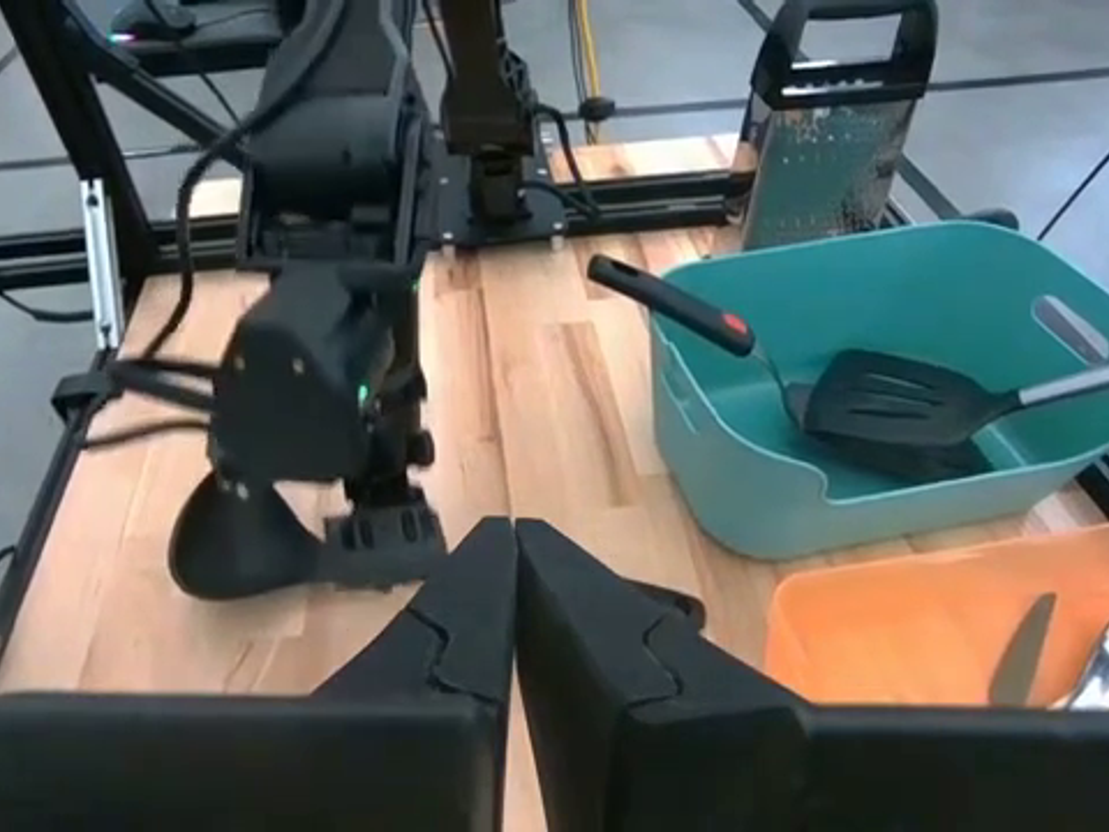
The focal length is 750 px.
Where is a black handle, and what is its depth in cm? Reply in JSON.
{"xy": [717, 324], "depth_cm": 47.2}
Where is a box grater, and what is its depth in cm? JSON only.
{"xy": [823, 130], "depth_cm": 55.5}
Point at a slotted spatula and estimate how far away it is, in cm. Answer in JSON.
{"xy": [886, 400], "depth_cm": 50.2}
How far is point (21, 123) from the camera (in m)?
3.16
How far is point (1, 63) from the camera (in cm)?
364.4
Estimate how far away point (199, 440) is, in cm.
59.5
